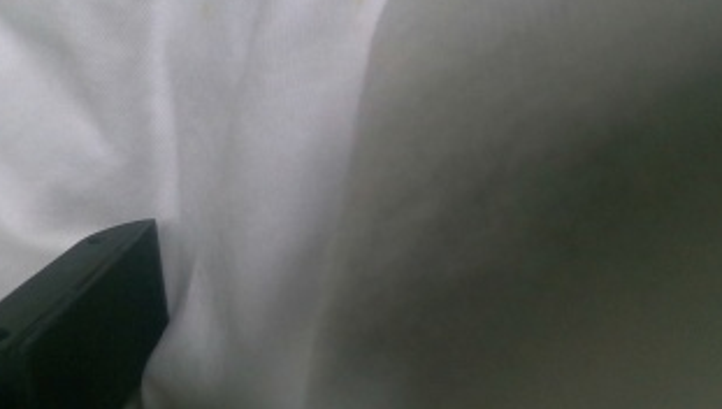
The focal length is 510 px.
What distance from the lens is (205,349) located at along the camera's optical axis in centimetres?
9.6

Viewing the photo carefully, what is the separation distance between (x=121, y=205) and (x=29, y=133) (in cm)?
4.1

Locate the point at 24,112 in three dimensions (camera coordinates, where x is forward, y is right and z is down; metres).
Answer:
(0.133, -0.091, -0.025)

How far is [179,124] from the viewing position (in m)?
0.12

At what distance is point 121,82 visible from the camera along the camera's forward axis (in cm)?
12.9

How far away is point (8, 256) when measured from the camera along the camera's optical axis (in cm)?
11.5

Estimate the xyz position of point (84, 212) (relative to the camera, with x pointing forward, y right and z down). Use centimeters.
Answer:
(11.8, -6.6, 0.2)

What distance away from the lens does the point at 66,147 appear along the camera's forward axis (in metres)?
0.13

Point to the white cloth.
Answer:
(205,105)

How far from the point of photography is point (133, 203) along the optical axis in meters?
0.12

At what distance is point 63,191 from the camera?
0.12m

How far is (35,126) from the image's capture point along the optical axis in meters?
0.13
